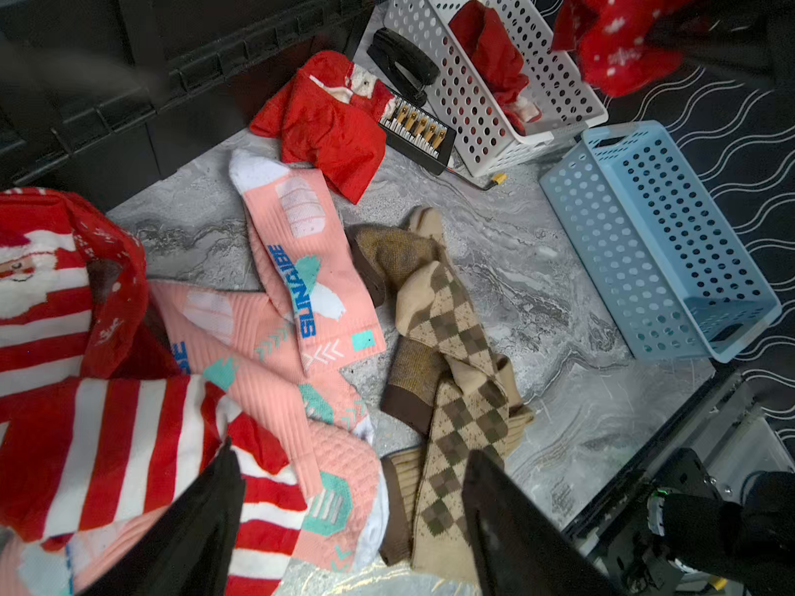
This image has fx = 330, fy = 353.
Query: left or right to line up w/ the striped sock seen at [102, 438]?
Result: left
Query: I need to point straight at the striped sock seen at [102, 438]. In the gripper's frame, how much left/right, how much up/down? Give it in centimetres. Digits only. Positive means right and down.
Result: -13.8, 6.5
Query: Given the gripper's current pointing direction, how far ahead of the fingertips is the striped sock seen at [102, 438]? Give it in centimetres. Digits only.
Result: 6.4
